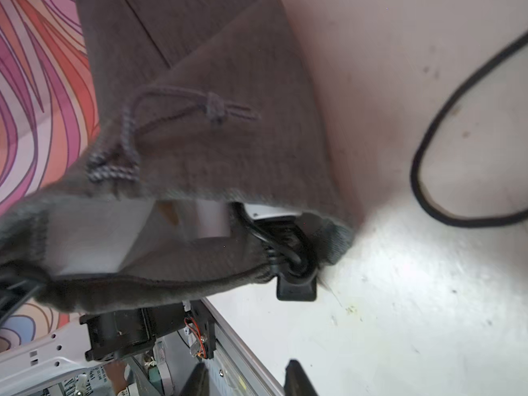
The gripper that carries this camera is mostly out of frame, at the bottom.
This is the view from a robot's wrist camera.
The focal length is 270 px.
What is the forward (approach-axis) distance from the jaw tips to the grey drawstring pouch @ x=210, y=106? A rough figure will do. I'd say 5 cm.
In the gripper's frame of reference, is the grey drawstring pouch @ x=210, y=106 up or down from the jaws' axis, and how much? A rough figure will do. Move 8 cm up.
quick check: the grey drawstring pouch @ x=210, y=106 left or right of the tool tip Left, no doubt.
